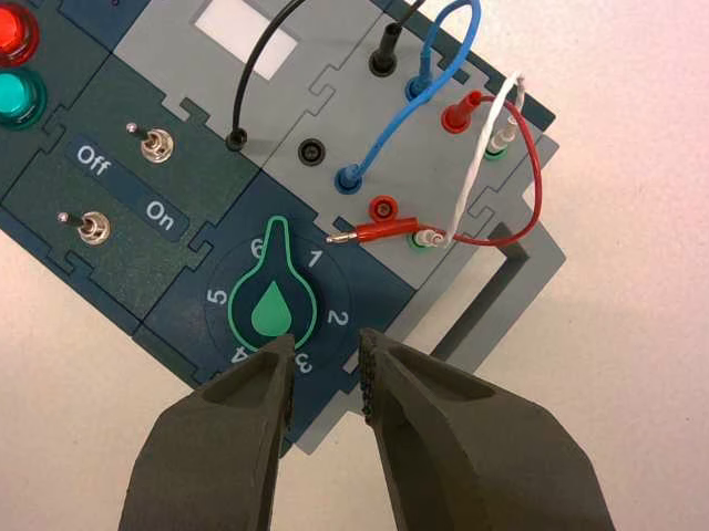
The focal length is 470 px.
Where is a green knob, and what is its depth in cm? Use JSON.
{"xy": [274, 300], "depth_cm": 21.7}
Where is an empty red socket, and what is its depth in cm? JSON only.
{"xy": [381, 206], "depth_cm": 23.2}
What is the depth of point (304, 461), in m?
0.33
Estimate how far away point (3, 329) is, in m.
0.34
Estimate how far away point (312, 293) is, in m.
0.22
